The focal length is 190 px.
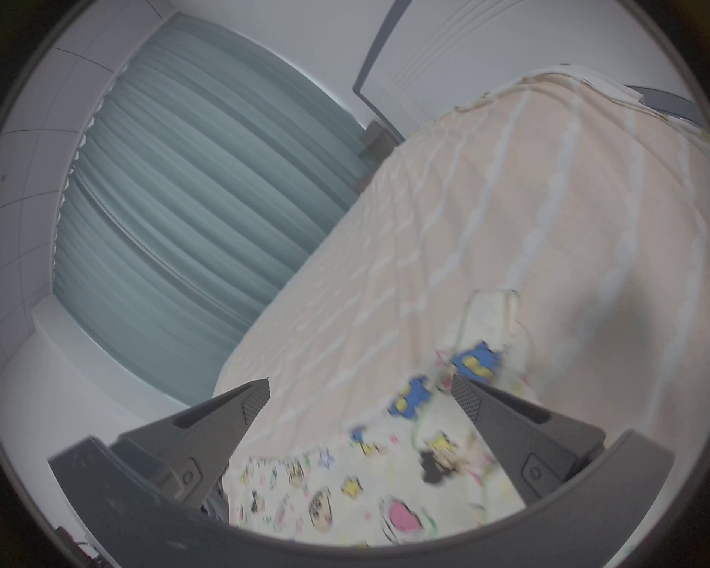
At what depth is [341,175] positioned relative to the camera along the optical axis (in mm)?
1247

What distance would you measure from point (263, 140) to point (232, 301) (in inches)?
46.44

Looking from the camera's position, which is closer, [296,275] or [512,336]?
[512,336]

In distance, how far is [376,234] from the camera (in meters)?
0.437

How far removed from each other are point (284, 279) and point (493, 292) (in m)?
1.423

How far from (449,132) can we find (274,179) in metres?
1.194

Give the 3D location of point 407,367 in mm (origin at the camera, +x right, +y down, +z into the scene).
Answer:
(53, 86, 187)

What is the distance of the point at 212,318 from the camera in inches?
53.84

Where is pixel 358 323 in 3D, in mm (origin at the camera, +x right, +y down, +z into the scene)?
(6, 64, 309)

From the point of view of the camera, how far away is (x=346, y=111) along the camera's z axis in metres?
1.040

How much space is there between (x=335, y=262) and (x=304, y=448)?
492 mm

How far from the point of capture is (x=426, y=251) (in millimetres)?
260

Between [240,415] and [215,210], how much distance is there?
148.0 centimetres

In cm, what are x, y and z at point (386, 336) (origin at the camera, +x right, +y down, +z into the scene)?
(4.0, 6.7, 24.2)

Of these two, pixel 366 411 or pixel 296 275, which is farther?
pixel 296 275

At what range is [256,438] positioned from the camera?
321 millimetres

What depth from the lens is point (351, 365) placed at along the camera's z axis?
26.2 centimetres

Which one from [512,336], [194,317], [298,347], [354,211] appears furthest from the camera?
[194,317]

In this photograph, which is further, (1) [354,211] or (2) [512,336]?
(1) [354,211]

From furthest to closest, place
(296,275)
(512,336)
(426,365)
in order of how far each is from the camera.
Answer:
(296,275)
(426,365)
(512,336)

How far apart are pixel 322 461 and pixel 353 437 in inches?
2.39

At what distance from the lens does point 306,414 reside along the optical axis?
264mm

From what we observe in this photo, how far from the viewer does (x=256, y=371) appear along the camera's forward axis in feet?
1.898
